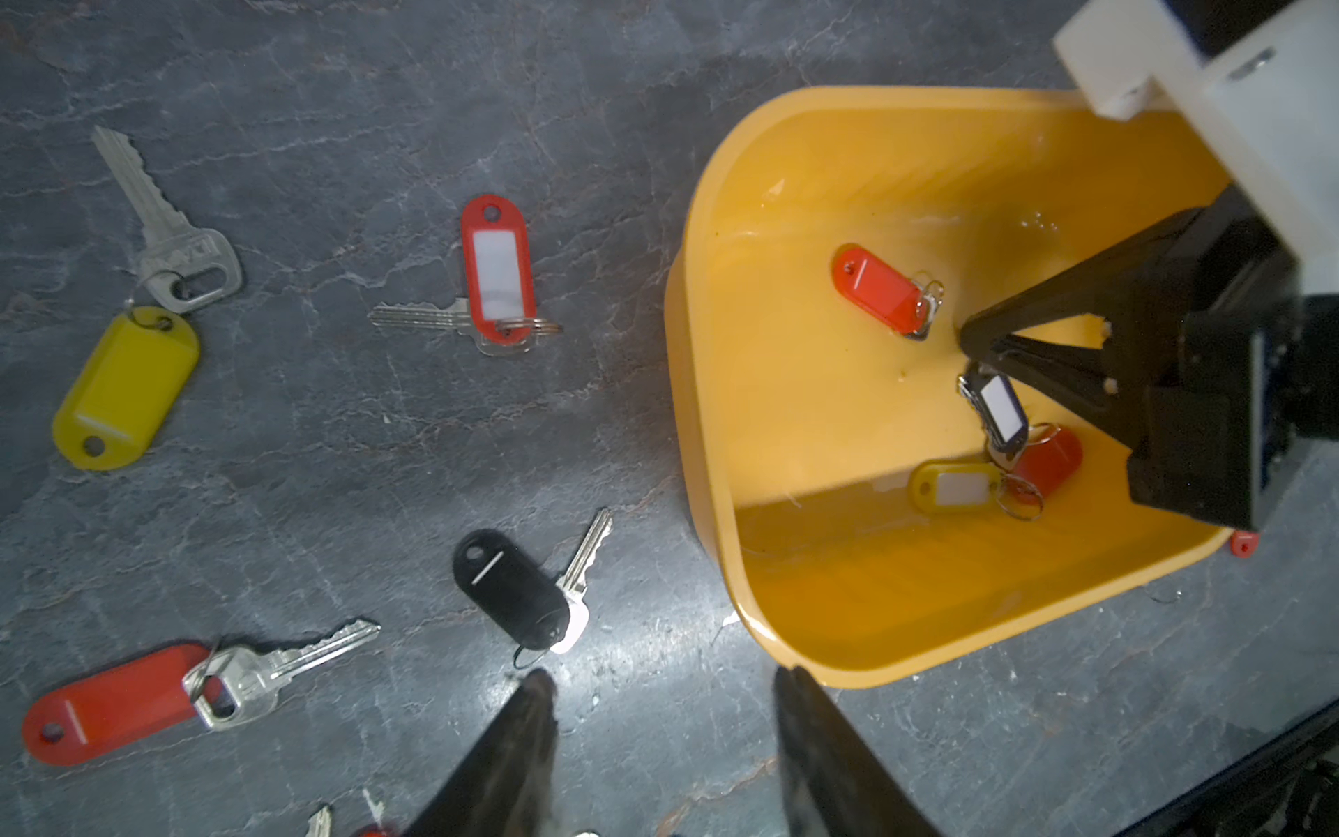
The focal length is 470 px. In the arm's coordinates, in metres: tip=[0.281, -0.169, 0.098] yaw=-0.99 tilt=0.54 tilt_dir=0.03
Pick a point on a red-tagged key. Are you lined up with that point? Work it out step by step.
Red-tagged key: pixel (123, 704)
Going straight down, the gripper lands at: (595, 556)
Offset right in the image ≈ -0.143 m
Offset up in the image ≈ -0.030 m
Image right, in the arm's axes = (cos(yaw), sin(yaw)) = (cos(-0.99), sin(-0.99)) = (0.549, -0.836)
Image up, in the arm's axes = (-sin(yaw), cos(yaw)) = (0.836, 0.549)
Move = offset right * image right + offset up * image up = -0.143 * (0.549, -0.836) + (-0.030) * (0.836, 0.549) = (-0.104, 0.103) m
New position = tip + move = (0.281, -0.169) + (-0.104, 0.103) = (0.177, -0.066) m
Distance to move = sqrt((-0.104)^2 + 0.103^2) = 0.146 m
Lined up (within 0.02 m)? 0.146 >= 0.02, so no
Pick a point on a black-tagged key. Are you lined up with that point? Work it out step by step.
Black-tagged key: pixel (499, 577)
Going straight down, the gripper lands at: (595, 556)
Offset right in the image ≈ -0.035 m
Offset up in the image ≈ -0.004 m
Image right, in the arm's axes = (cos(yaw), sin(yaw)) = (cos(-0.99), sin(-0.99)) = (0.549, -0.836)
Image up, in the arm's axes = (-sin(yaw), cos(yaw)) = (0.836, 0.549)
Move = offset right * image right + offset up * image up = -0.035 * (0.549, -0.836) + (-0.004) * (0.836, 0.549) = (-0.023, 0.027) m
New position = tip + move = (0.281, -0.169) + (-0.023, 0.027) = (0.258, -0.142) m
Distance to move = sqrt((-0.023)^2 + 0.027^2) = 0.035 m
Lined up (within 0.02 m)? 0.035 >= 0.02, so no
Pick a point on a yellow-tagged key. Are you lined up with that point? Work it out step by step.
Yellow-tagged key: pixel (137, 370)
Going straight down, the gripper lands at: (595, 556)
Offset right in the image ≈ -0.137 m
Offset up in the image ≈ 0.065 m
Image right, in the arm's axes = (cos(yaw), sin(yaw)) = (cos(-0.99), sin(-0.99)) = (0.549, -0.836)
Image up, in the arm's axes = (-sin(yaw), cos(yaw)) = (0.836, 0.549)
Move = offset right * image right + offset up * image up = -0.137 * (0.549, -0.836) + 0.065 * (0.836, 0.549) = (-0.021, 0.150) m
New position = tip + move = (0.281, -0.169) + (-0.021, 0.150) = (0.260, -0.019) m
Distance to move = sqrt((-0.021)^2 + 0.150^2) = 0.151 m
Lined up (within 0.02 m)? 0.151 >= 0.02, so no
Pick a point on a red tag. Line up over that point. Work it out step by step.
Red tag: pixel (495, 242)
Going straight down, the gripper lands at: (595, 556)
Offset right in the image ≈ -0.035 m
Offset up in the image ≈ 0.109 m
Image right, in the arm's axes = (cos(yaw), sin(yaw)) = (cos(-0.99), sin(-0.99)) = (0.549, -0.836)
Image up, in the arm's axes = (-sin(yaw), cos(yaw)) = (0.836, 0.549)
Move = offset right * image right + offset up * image up = -0.035 * (0.549, -0.836) + 0.109 * (0.836, 0.549) = (0.072, 0.089) m
New position = tip + move = (0.281, -0.169) + (0.072, 0.089) = (0.353, -0.080) m
Distance to move = sqrt(0.072^2 + 0.089^2) = 0.114 m
Lined up before moving (within 0.02 m)? 0.114 >= 0.02, so no
